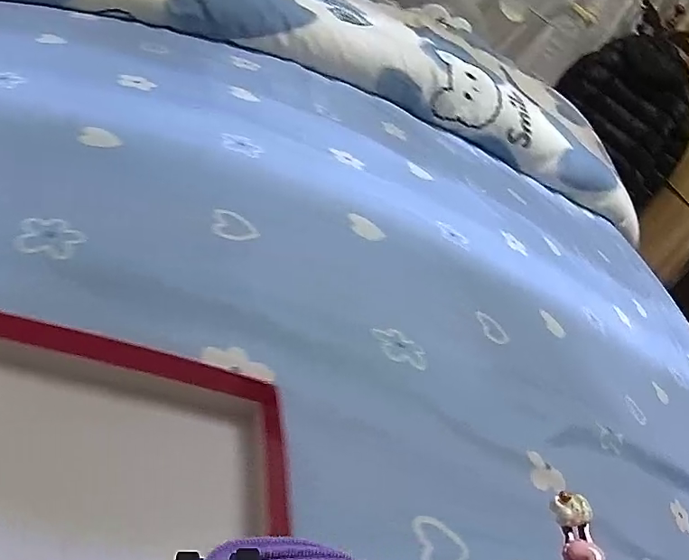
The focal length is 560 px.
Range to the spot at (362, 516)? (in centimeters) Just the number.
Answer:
26.6
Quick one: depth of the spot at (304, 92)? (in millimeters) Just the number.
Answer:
777
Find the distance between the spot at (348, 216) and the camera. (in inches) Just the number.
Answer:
20.3
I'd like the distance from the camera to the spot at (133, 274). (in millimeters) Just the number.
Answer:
320
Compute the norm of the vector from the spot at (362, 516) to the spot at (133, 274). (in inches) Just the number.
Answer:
7.6
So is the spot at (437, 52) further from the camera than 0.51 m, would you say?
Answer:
yes
